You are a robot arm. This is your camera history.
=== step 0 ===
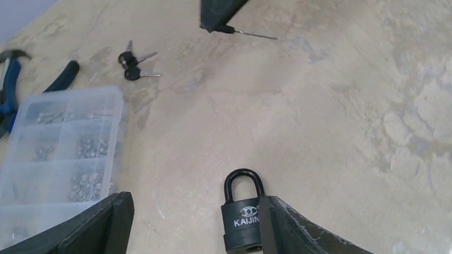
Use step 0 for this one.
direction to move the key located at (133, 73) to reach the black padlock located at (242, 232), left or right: right
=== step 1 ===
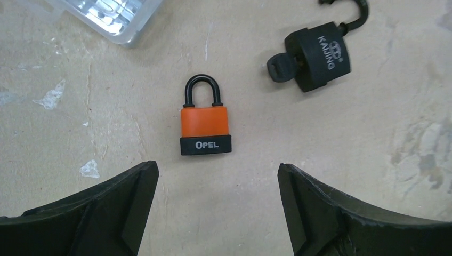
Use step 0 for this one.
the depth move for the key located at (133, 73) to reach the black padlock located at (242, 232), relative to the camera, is closer
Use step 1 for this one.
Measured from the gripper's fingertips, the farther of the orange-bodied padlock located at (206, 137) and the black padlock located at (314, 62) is the black padlock.
